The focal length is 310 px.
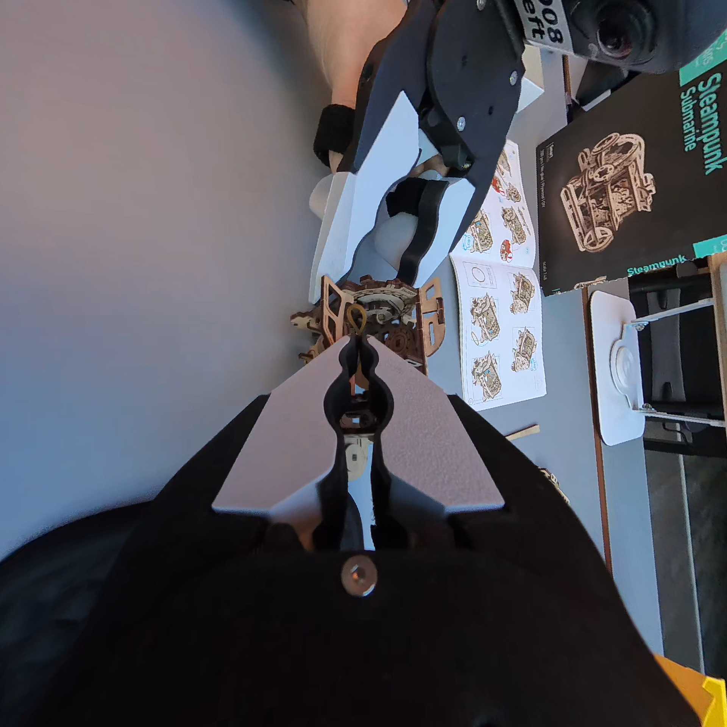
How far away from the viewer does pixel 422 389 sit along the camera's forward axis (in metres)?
0.098

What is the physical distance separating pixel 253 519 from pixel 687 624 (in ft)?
15.144

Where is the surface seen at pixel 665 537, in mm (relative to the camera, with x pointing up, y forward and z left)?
(-1496, 2629, -2606)

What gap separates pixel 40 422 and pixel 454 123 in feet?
0.791

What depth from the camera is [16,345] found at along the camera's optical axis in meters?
0.136

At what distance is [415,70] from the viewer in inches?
5.24

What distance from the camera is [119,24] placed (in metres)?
0.164

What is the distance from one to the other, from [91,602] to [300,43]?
0.352 meters

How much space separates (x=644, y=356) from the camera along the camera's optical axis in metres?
1.142

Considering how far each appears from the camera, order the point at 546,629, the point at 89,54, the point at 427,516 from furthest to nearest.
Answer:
the point at 89,54 > the point at 427,516 > the point at 546,629

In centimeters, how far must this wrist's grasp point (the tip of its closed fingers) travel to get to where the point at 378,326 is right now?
2.1

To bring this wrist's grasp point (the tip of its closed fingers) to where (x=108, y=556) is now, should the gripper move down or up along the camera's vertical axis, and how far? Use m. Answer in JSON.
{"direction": "down", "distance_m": 0.097}

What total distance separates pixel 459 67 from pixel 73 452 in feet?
0.829

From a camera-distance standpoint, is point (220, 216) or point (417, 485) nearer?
point (417, 485)

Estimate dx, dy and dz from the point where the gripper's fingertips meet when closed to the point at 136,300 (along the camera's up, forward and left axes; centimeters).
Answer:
(2.0, 0.7, 11.7)

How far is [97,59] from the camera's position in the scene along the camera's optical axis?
158mm

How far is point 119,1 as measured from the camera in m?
0.165

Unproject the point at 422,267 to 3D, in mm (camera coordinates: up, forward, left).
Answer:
(59, 188, -36)

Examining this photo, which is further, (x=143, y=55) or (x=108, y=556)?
(x=143, y=55)

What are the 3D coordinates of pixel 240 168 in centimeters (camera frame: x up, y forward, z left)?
(12.3, 19.3, 7.8)

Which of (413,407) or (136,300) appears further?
(136,300)

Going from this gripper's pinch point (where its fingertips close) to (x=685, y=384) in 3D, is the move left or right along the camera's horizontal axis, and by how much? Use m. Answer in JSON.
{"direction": "right", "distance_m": 1.119}

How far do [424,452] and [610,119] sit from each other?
0.442 m

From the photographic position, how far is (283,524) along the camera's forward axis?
0.209ft

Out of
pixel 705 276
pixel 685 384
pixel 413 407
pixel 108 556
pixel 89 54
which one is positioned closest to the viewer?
pixel 413 407

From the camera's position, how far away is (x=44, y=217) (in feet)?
0.470

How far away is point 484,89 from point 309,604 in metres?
0.216
